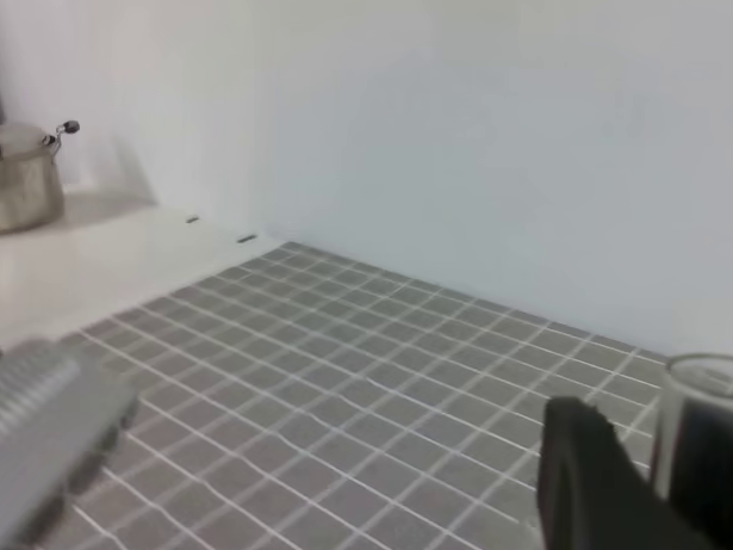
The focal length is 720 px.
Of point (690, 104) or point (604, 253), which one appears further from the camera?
point (604, 253)

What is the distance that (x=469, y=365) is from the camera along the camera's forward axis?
0.708 m

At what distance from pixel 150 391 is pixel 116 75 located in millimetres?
739

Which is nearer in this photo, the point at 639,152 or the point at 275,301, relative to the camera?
the point at 639,152

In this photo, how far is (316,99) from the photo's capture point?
92.8cm

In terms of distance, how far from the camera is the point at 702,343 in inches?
27.25

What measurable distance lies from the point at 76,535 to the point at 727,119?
1.983 ft

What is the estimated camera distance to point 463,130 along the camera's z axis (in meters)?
0.794

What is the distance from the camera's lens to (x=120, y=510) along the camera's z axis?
20.99 inches

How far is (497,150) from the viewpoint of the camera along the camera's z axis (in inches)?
30.42

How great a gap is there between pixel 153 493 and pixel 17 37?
47.61 inches

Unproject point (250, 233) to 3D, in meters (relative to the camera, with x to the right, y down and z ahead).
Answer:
(-0.178, -0.064, 1.116)

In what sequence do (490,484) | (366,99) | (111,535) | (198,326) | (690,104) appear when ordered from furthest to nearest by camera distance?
(366,99)
(198,326)
(690,104)
(490,484)
(111,535)

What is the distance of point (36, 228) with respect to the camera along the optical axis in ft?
3.910

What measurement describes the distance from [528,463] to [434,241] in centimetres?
36.0

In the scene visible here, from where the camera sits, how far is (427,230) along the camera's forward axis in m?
0.873

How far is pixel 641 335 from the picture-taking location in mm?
731

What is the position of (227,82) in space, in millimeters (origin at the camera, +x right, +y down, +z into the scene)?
(-198, -272, 1038)

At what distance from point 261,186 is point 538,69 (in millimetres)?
478

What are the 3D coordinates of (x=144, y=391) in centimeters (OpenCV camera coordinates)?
(-21.1, 11.1, 68.5)

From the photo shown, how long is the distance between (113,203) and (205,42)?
15.52 inches

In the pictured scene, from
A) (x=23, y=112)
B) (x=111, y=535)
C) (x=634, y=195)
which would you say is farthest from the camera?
(x=23, y=112)

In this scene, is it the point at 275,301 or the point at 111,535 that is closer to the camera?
the point at 111,535
